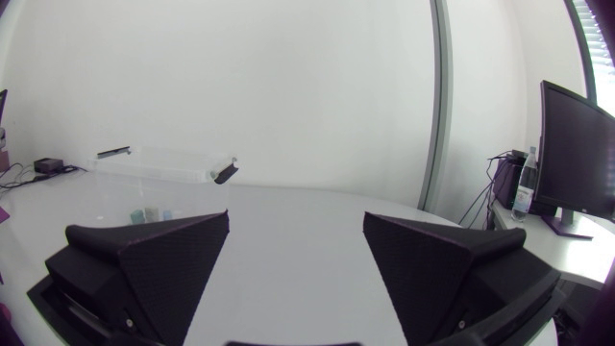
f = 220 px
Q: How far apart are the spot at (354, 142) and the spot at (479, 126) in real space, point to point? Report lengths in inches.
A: 31 inches.
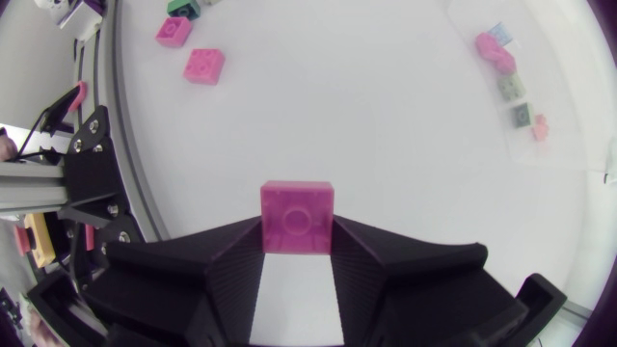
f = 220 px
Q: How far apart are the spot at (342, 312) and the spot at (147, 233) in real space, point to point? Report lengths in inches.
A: 7 inches.
